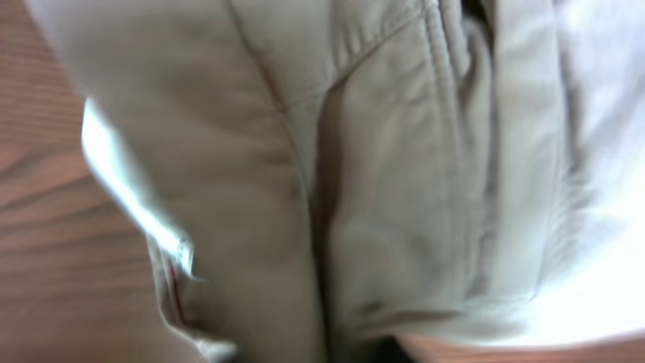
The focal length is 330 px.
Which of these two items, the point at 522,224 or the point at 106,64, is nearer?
the point at 106,64

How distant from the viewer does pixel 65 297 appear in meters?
0.152

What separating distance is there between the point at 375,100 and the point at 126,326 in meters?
0.161

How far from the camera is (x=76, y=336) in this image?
0.161 metres

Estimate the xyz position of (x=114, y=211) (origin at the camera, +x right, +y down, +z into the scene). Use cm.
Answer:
(-8.7, 1.3, 13.7)

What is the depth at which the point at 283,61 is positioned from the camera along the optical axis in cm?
12.5

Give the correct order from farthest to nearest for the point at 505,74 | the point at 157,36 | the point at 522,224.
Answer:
the point at 522,224 → the point at 505,74 → the point at 157,36

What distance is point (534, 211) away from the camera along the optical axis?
164mm

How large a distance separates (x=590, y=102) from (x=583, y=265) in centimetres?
9.1

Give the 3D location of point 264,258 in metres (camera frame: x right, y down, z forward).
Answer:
(-0.024, 0.031, 0.134)

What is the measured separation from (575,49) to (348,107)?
0.099m

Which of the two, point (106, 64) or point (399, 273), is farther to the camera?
point (399, 273)

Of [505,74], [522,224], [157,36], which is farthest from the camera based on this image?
[522,224]

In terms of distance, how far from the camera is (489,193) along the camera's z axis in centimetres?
15.7

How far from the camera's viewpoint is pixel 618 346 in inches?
7.95

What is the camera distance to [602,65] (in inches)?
5.44

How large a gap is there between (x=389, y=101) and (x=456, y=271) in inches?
3.70

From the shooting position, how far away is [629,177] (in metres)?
0.158

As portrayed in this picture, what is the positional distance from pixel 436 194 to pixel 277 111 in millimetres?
82

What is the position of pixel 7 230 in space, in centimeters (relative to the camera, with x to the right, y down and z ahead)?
(-13.1, 2.0, 13.6)

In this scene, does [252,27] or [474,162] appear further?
[474,162]

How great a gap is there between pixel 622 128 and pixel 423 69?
0.102 m

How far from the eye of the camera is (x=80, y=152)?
0.127m
